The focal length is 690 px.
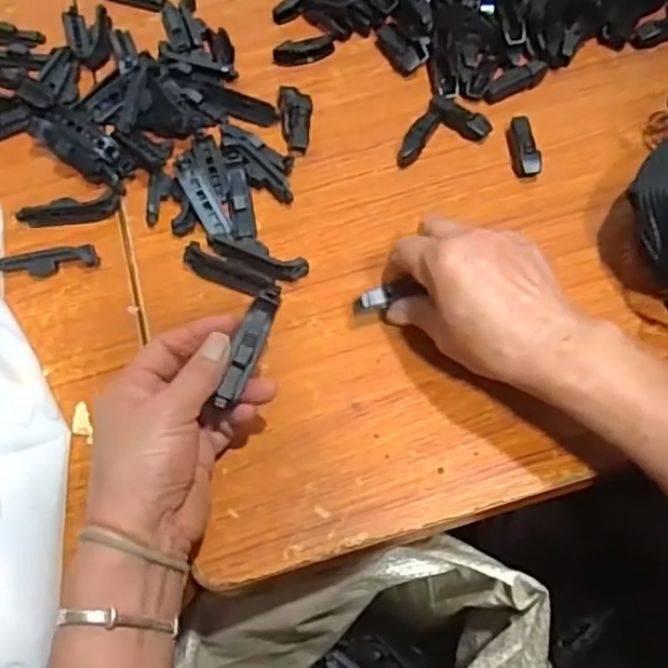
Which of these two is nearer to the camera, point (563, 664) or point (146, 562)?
point (146, 562)

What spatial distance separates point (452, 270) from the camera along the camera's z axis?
0.38 m

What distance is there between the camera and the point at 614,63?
559mm

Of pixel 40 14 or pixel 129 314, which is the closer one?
pixel 129 314

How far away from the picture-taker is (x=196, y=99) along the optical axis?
555mm

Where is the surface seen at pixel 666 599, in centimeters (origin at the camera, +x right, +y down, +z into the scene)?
(22.2, 17.8, 46.3)

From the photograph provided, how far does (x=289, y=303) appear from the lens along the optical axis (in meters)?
0.48

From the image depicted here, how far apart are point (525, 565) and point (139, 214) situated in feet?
1.27

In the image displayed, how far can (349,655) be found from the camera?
64.3 centimetres

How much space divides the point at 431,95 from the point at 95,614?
0.44 meters

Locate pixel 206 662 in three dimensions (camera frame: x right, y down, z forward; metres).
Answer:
(-0.100, 0.257, 0.530)

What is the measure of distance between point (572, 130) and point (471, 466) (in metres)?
0.28

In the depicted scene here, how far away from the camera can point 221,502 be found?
0.41 meters

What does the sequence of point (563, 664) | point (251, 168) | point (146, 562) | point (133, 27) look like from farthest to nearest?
point (133, 27) > point (251, 168) > point (563, 664) > point (146, 562)

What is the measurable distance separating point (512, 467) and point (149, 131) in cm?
36.9

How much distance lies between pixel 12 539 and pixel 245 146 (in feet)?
1.05

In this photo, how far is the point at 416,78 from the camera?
1.860ft

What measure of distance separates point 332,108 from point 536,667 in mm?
433

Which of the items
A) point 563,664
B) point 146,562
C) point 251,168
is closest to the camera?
point 146,562

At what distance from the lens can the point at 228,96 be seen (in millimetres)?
559

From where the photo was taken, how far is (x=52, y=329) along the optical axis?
0.47 m

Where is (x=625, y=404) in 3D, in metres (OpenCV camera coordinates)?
(0.143, 0.035, 0.341)

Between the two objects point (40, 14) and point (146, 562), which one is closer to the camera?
point (146, 562)
